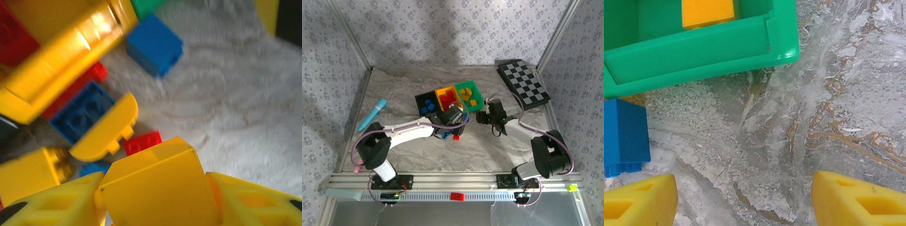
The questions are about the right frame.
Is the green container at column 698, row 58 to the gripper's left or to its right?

Left.

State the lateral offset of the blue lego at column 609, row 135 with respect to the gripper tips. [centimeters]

Left by 7.6 centimeters.

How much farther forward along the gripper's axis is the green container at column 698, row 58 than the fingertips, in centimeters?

Around 5.9 centimeters.

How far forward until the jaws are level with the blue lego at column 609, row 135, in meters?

Around 0.045 meters.

